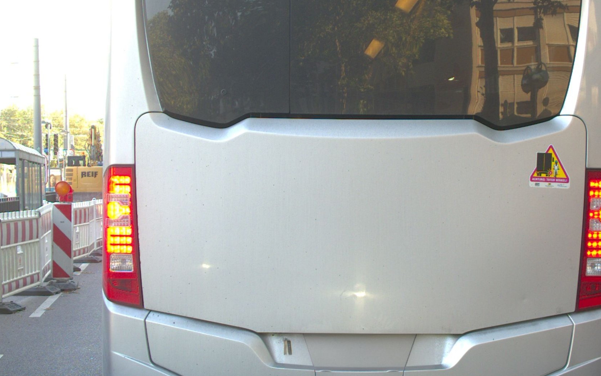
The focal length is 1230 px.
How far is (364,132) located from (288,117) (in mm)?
371

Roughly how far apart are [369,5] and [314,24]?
27 centimetres

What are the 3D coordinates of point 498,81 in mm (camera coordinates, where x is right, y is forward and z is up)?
(940, 5861, 499)

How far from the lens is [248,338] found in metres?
5.88

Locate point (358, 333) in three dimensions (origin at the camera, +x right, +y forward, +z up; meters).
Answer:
(0.28, 5.85, -0.69)

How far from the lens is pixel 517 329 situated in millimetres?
5841

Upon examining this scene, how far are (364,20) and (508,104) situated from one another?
2.60 feet

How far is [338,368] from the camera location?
5823 millimetres

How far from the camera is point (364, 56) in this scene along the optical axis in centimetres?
584

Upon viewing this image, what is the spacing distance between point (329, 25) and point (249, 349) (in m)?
1.57

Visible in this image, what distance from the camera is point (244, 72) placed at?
19.1ft

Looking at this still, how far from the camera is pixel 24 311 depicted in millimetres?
13874

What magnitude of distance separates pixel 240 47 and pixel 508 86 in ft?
4.22

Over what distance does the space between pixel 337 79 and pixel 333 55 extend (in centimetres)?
13

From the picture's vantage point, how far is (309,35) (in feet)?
19.3

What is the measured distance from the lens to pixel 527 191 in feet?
19.2

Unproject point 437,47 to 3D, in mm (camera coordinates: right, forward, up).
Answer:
(646, 5846, 659)

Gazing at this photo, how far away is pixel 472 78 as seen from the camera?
585 cm
